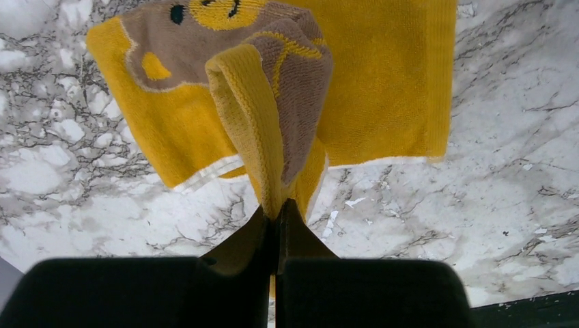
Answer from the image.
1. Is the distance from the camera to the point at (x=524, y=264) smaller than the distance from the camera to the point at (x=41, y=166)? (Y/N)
Y.
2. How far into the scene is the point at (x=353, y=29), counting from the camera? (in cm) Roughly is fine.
Somewhere near 18 centimetres.
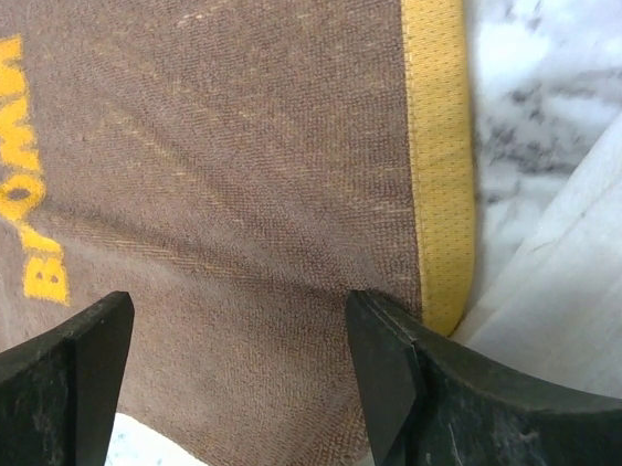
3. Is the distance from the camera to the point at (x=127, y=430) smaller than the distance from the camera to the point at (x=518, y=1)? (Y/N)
N.
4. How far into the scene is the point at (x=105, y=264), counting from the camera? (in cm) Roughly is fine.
Somewhere near 21 centimetres.
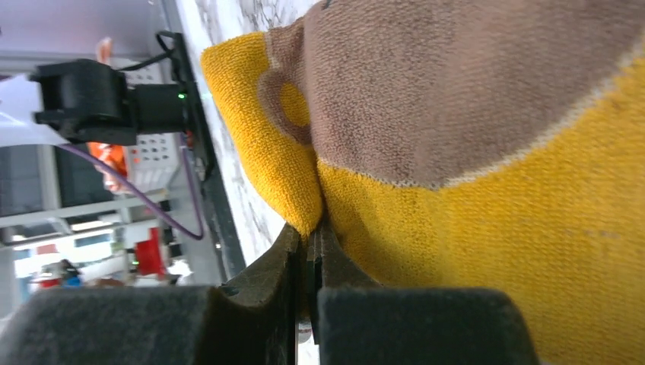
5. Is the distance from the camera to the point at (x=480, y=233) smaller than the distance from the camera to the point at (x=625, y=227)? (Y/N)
N.
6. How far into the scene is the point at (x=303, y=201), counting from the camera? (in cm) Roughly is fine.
Somewhere near 13 centimetres.
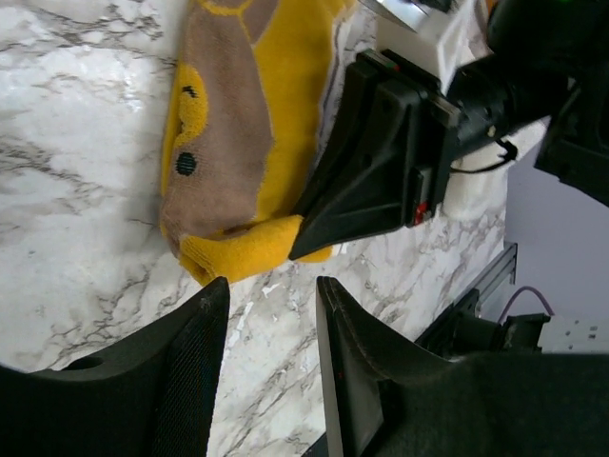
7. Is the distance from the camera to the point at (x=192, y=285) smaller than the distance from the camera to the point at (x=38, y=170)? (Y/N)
N.
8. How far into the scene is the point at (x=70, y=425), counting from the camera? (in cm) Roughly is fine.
Somewhere near 5 centimetres.
